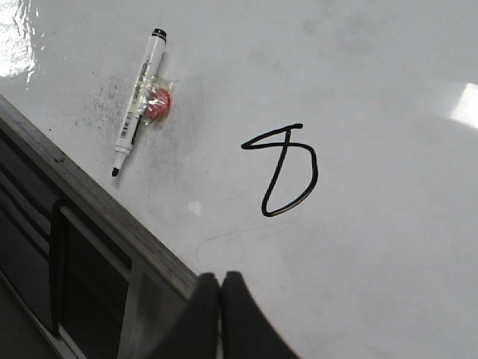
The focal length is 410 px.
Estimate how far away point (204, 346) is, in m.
0.076
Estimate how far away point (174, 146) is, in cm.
36.0
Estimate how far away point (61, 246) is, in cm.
56.9
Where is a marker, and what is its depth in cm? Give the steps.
Position in the image: (158, 39)
Edges: (115, 176), (161, 29)
Size in pixels = √((161 − 115)² + (176 − 29)²) = 154 px
Physical size ≈ 14.0 cm
Distance from the camera = focal length × physical size / size in pixels = 410 × 14.0 / 154 = 37.3 cm
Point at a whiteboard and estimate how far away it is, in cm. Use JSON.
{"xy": [366, 274], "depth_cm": 27.2}
